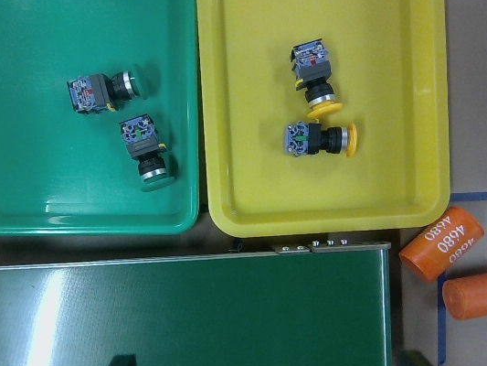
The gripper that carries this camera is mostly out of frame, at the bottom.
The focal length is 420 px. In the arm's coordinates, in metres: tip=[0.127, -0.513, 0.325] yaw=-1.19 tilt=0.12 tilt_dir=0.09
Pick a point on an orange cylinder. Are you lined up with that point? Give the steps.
Orange cylinder: pixel (452, 235)
Going straight down, the gripper lands at: (236, 268)
Error right in the picture ≈ 0.242 m
Error up in the picture ≈ 0.024 m
Picture right, in the arm's axes = (cos(yaw), sin(yaw)) = (cos(-1.19), sin(-1.19)) = (0.372, -0.928)
Picture up, in the arm's axes = (-sin(yaw), cos(yaw)) = (0.928, 0.372)
Move = error right × picture right + error up × picture up = 0.242 × (0.372, -0.928) + 0.024 × (0.928, 0.372) = (0.112, -0.216) m
Goal = tip + move = (0.127, -0.513) + (0.112, -0.216) = (0.239, -0.729) m
Length of the move = √(0.112² + (-0.216)²) = 0.243 m
Lined up (within 0.02 m)? 0.243 ≥ 0.02, so no
